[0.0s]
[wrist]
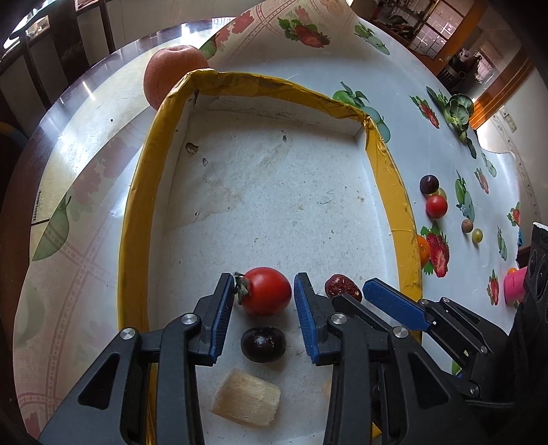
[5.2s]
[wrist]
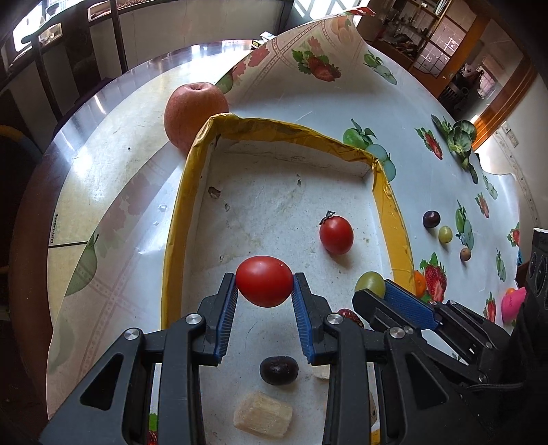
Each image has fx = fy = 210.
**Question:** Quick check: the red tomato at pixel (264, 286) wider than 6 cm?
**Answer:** no

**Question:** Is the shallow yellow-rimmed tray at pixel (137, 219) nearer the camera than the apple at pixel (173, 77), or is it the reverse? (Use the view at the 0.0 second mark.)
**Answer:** the shallow yellow-rimmed tray

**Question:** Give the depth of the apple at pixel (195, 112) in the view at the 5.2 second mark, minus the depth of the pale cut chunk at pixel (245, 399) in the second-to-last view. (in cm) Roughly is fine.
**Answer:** 8 cm

